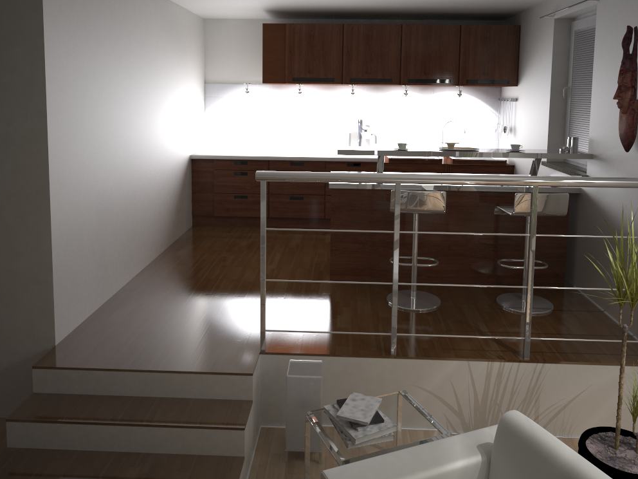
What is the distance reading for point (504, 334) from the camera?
3.67 meters

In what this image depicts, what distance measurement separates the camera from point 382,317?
3910 mm

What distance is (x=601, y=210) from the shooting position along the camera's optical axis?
401 cm

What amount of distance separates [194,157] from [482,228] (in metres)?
3.20

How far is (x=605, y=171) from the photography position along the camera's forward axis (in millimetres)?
3909

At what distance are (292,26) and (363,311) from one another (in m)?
3.27

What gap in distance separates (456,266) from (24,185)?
10.2 feet

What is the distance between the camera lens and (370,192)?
14.5ft

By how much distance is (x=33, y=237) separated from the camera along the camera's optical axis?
3.28 metres

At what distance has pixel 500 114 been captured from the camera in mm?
6269

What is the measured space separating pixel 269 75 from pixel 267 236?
1712 mm

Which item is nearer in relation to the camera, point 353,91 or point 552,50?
point 552,50

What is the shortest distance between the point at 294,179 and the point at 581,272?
100 inches

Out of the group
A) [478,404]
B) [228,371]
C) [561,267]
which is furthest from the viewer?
[561,267]

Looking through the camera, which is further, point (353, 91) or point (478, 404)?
point (353, 91)

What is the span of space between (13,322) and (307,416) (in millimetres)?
1846

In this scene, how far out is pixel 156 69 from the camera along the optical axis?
4.82m

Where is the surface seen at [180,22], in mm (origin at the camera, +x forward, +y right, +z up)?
(5425, -1402, 2168)

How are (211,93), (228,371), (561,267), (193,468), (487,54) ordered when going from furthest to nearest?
(211,93) > (487,54) > (561,267) > (228,371) > (193,468)

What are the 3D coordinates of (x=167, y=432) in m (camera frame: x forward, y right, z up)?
(2.97, -0.75, -0.94)

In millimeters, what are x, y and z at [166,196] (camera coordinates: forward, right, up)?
(5336, -1446, 406)

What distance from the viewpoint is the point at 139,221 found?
468cm
